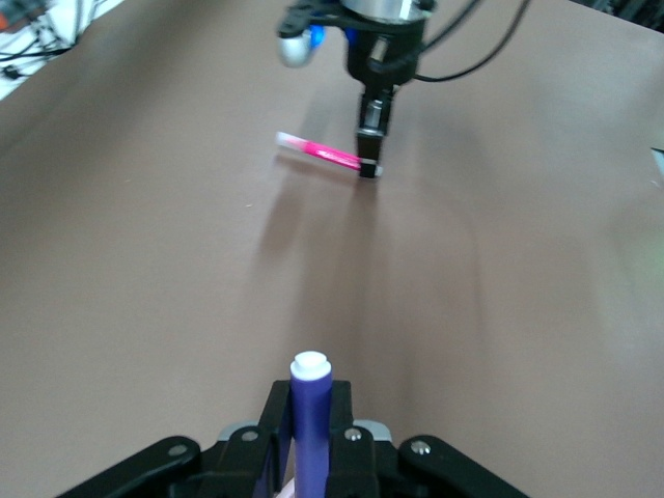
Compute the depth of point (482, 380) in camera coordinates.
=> ~38.6 cm.
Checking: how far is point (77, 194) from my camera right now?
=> ~42.9 cm.
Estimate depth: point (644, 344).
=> ~44.0 cm.
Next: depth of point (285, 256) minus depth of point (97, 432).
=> ~11.9 cm.
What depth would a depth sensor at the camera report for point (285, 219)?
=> ~45.6 cm.
